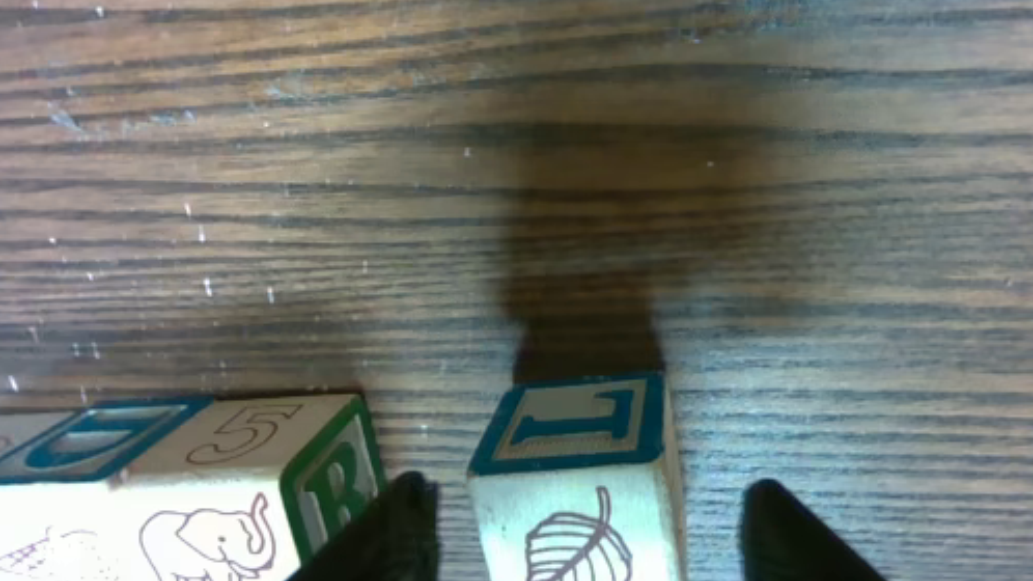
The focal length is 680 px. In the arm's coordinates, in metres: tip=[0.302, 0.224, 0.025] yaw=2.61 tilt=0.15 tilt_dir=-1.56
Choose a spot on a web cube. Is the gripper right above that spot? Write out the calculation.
Web cube: pixel (34, 530)
Spot straight below the gripper: (604, 511)
Error right in the picture ≈ -0.096 m
Error up in the picture ≈ -0.015 m
Picture right, in the arm's axes = (cos(yaw), sin(yaw)) = (cos(2.61), sin(2.61)) = (-0.862, 0.507)
Picture up, in the arm's axes = (-sin(yaw), cos(yaw)) = (-0.507, -0.862)
Move = error right × picture right + error up × picture up = -0.096 × (-0.862, 0.507) + (-0.015) × (-0.507, -0.862) = (0.090, -0.036) m
Target = tip + move = (0.302, 0.224) + (0.090, -0.036) = (0.392, 0.188) m
Distance to move = √(0.090² + (-0.036)²) = 0.097 m
Lined up (within 0.02 m)? 0.097 ≥ 0.02, so no
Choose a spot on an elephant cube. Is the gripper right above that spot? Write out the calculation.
Elephant cube: pixel (220, 515)
Spot straight below the gripper: (604, 511)
Error right in the picture ≈ -0.061 m
Error up in the picture ≈ -0.008 m
Picture right, in the arm's axes = (cos(yaw), sin(yaw)) = (cos(2.61), sin(2.61)) = (-0.862, 0.507)
Picture up, in the arm's axes = (-sin(yaw), cos(yaw)) = (-0.507, -0.862)
Move = error right × picture right + error up × picture up = -0.061 × (-0.862, 0.507) + (-0.008) × (-0.507, -0.862) = (0.057, -0.024) m
Target = tip + move = (0.302, 0.224) + (0.057, -0.024) = (0.359, 0.200) m
Distance to move = √(0.057² + (-0.024)²) = 0.062 m
Lined up (within 0.02 m)? 0.062 ≥ 0.02, so no
